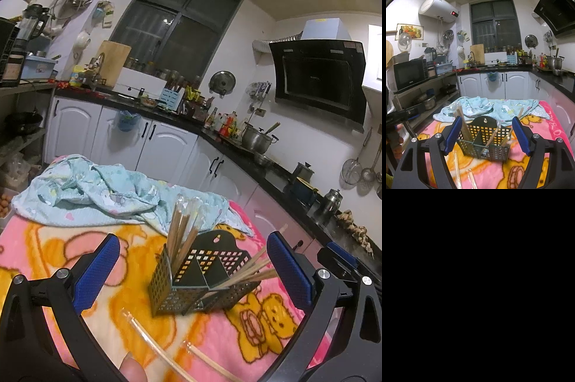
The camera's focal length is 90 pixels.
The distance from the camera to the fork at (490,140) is 21.4 cm.
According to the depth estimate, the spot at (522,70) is 127.5 cm from the camera.
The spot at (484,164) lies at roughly 24.9 cm from the camera.
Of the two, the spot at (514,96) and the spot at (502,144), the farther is the spot at (514,96).
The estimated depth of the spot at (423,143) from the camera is 6.8 cm.
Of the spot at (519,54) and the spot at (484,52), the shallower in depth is the spot at (519,54).
